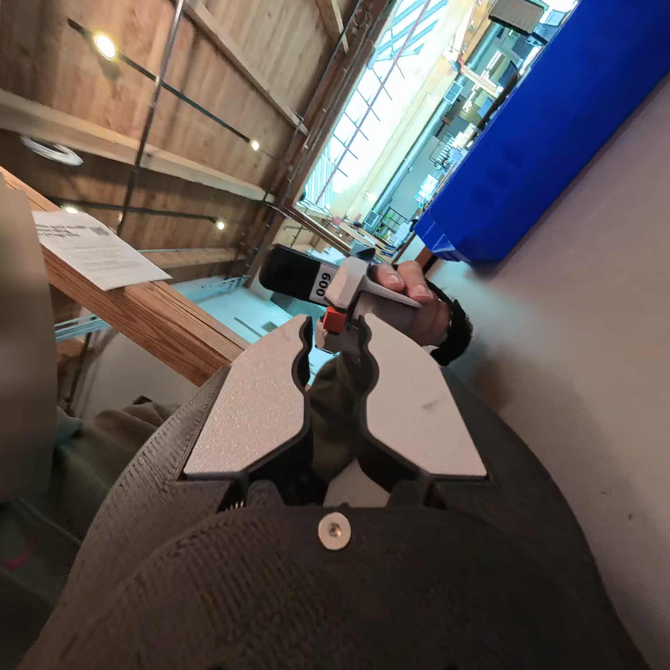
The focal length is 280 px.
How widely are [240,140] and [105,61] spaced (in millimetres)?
1955

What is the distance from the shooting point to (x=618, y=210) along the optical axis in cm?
19.3

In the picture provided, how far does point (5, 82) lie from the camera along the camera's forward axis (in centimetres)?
181.4

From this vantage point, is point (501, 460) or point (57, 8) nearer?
point (501, 460)

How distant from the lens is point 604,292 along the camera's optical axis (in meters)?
0.157

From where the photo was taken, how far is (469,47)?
476.3 centimetres

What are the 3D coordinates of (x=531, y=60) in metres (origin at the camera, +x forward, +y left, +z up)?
(3.247, -2.267, 3.166)

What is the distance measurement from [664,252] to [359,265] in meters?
0.153

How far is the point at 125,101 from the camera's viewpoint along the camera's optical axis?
2448mm

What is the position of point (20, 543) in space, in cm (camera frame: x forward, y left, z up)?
(25.0, 28.0, -18.5)

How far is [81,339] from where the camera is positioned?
3.502 metres

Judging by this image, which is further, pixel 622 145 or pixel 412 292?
pixel 622 145

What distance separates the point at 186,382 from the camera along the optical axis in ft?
11.575

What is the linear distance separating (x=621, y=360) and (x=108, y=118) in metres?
3.627

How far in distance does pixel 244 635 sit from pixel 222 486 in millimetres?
26

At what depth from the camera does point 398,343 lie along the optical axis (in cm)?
10.5

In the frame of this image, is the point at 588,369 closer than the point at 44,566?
Yes

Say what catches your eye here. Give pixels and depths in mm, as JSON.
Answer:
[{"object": "orange block", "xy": [333, 321], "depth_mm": 145}]
